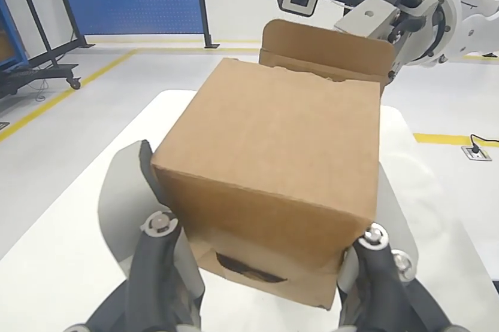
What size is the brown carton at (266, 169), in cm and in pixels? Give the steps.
Physical size ≈ 12.2 cm
Endpoints: (242, 283), (299, 25)
Size in the image = √((299 − 242)² + (283 − 25)²) = 264 px
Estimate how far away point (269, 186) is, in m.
0.089
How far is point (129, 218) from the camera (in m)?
0.087
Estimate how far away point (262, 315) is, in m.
0.297
